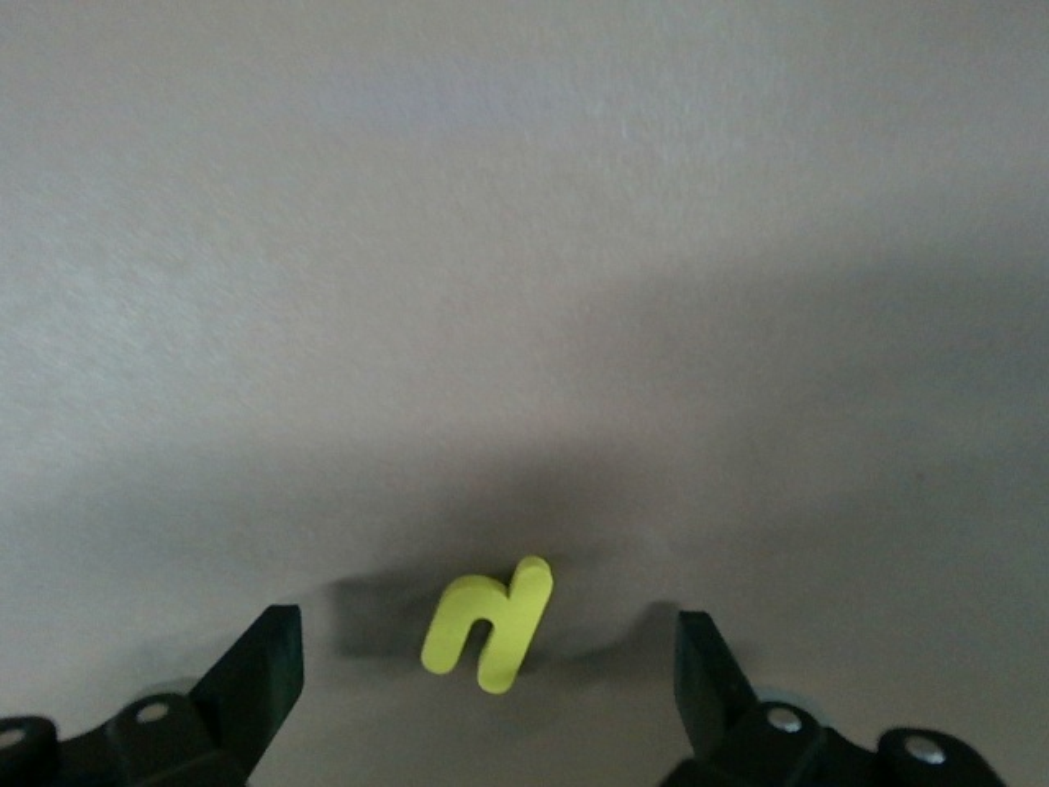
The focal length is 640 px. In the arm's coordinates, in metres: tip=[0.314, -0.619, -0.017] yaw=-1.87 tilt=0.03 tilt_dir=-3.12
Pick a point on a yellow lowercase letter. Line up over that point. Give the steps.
Yellow lowercase letter: at (513, 625)
Spot straight below the gripper: (489, 640)
Offset right in the image ≈ 0.007 m
Offset up in the image ≈ 0.013 m
Image right, in the arm's axes = (cos(yaw), sin(yaw)) = (cos(-1.87), sin(-1.87)) = (-0.295, -0.956)
Image up, in the arm's axes = (-sin(yaw), cos(yaw)) = (0.956, -0.295)
Move = offset right × image right + offset up × image up = 0.007 × (-0.295, -0.956) + 0.013 × (0.956, -0.295) = (0.010, -0.011) m
Goal = tip + move = (0.314, -0.619) + (0.010, -0.011) = (0.324, -0.630) m
Distance to move = √(0.010² + (-0.011)²) = 0.015 m
Lined up before the move (within 0.02 m)? 0.015 < 0.02, so yes
